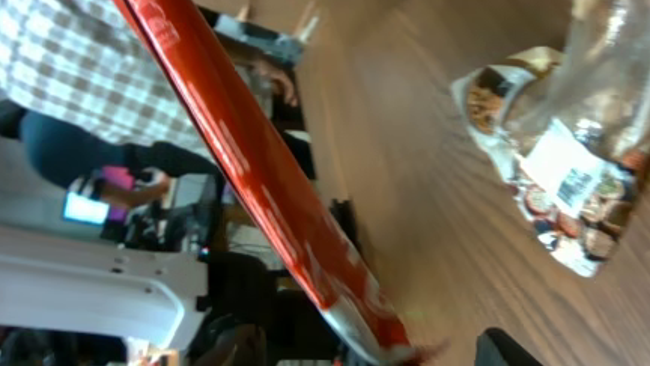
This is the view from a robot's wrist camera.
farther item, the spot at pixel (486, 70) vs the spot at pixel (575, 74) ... spot at pixel (486, 70)
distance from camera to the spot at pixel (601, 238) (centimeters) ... 24.4
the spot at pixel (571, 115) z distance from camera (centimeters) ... 24.8
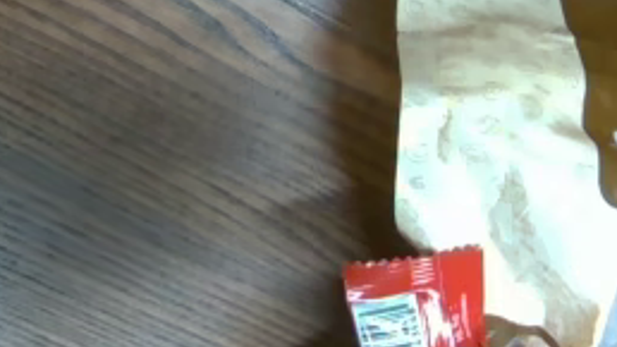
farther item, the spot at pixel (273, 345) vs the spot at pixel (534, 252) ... spot at pixel (273, 345)
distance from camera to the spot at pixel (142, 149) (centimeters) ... 21.8
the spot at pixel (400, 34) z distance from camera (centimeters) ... 20.5
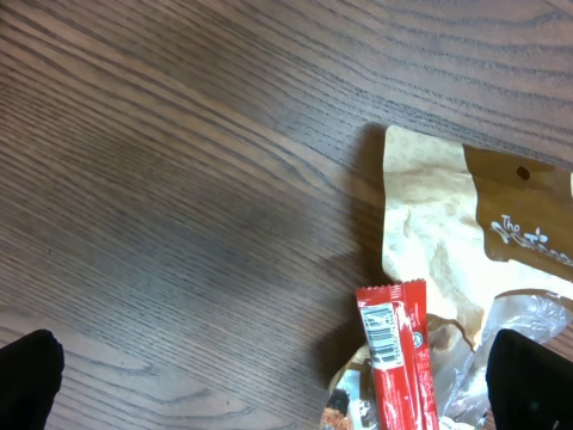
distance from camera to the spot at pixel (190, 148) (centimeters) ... 20.9
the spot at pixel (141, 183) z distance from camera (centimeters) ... 21.1
